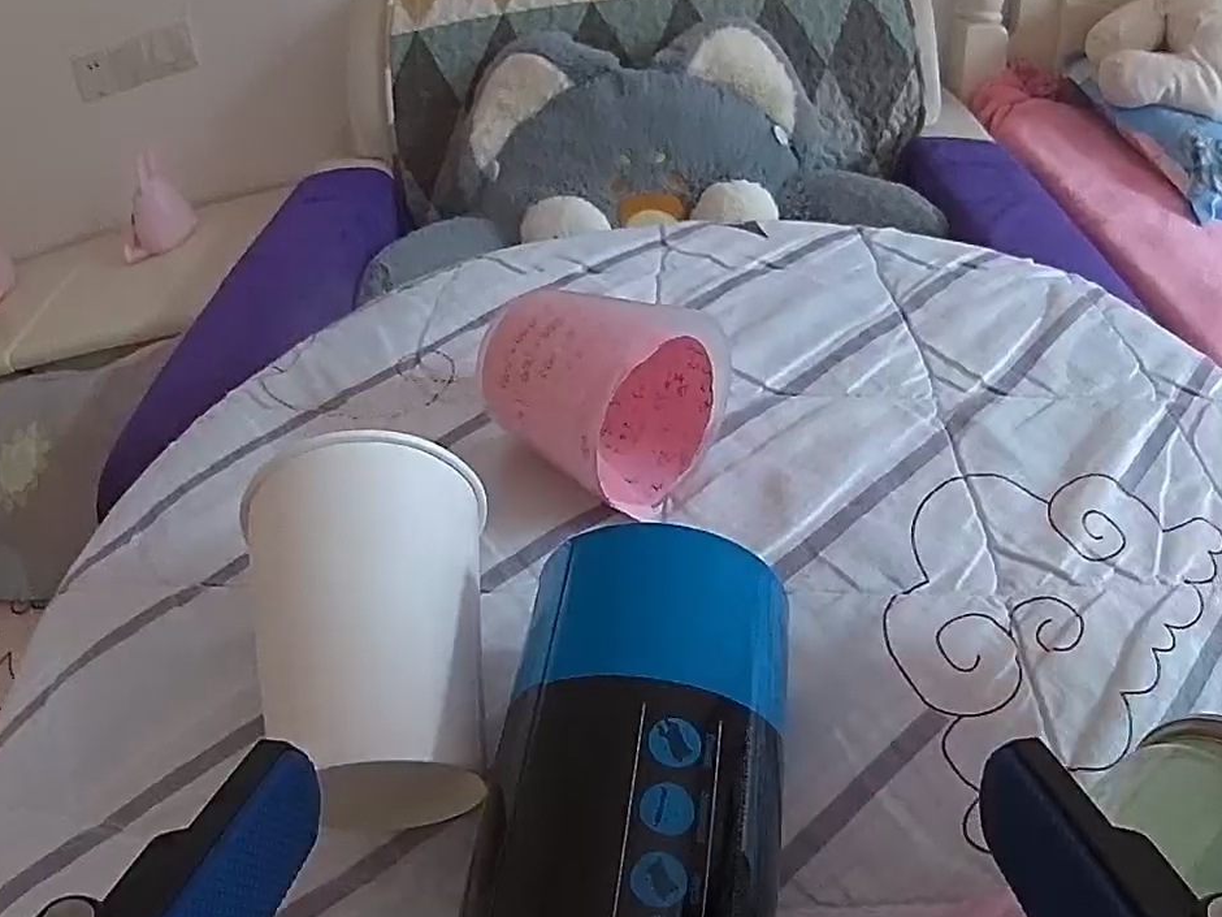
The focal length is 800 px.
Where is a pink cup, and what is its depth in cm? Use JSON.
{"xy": [615, 402], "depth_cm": 24.8}
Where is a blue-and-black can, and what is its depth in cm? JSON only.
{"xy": [635, 779], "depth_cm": 14.1}
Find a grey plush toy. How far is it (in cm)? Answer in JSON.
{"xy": [635, 141], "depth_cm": 76.7}
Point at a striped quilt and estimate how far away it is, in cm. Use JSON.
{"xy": [922, 386], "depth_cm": 30.0}
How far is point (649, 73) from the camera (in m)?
0.760
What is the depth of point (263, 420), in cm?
31.5
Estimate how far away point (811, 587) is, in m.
0.237
